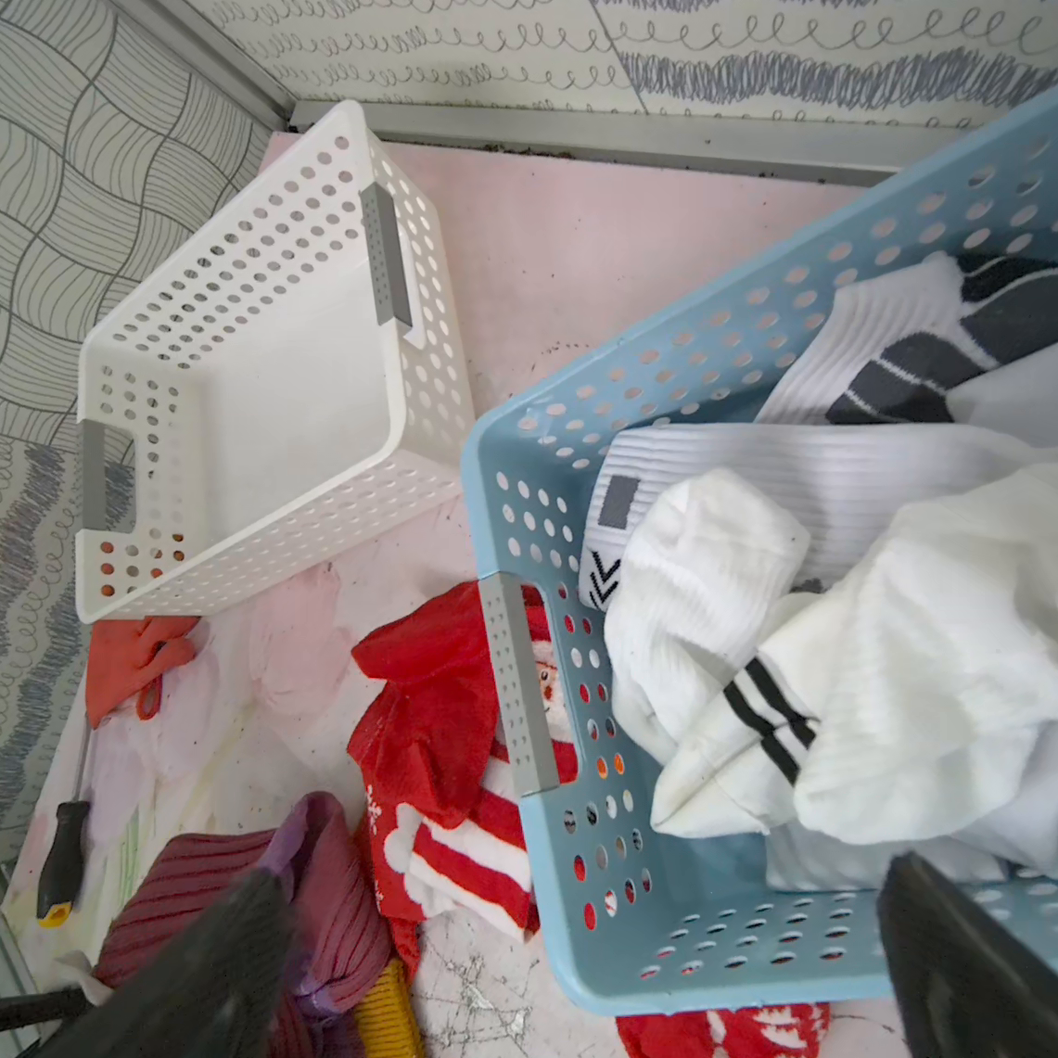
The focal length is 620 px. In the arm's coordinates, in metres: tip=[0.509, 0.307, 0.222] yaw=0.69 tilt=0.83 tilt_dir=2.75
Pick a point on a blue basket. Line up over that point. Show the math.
Blue basket: at (706, 962)
Where the gripper would land: (751, 803)
Gap right in the picture ≈ -0.017 m
Gap up in the picture ≈ -0.046 m
Picture right, in the arm's axes = (cos(yaw), sin(yaw)) = (cos(0.69), sin(0.69)) = (0.771, 0.637)
Picture up, in the arm's axes = (-sin(yaw), cos(yaw)) = (-0.637, 0.771)
Move = gap right × picture right + gap up × picture up = -0.017 × (0.771, 0.637) + (-0.046) × (-0.637, 0.771) = (0.016, -0.046) m
Target = tip + move = (0.509, 0.307) + (0.016, -0.046) = (0.525, 0.261) m
Length of the move = √(0.016² + (-0.046)²) = 0.049 m
Lined up before moving (within 0.02 m)? 0.049 ≥ 0.02, so no
